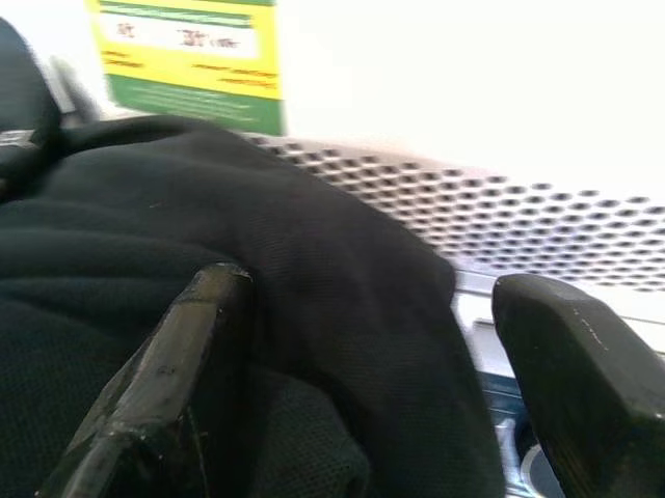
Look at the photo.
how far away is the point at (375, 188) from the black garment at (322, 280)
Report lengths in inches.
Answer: ~2.8in
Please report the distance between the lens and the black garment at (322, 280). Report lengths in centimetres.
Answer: ~9.5cm
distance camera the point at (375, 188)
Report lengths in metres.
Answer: ~0.157m
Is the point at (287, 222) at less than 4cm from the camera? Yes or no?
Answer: no
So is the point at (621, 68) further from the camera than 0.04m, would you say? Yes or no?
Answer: yes
